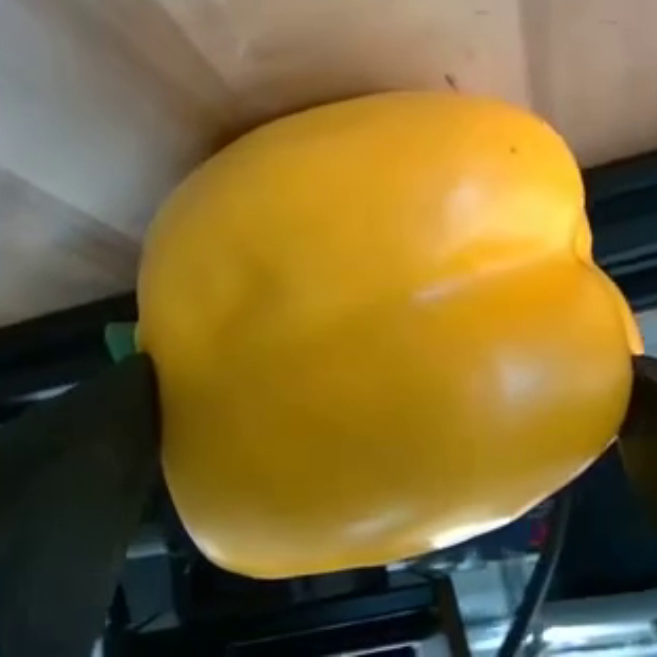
Operator: How wide does the yellow pepper measure? Give it in centimetres. No need to be exact. Answer in JSON.
Robot: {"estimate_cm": 6}
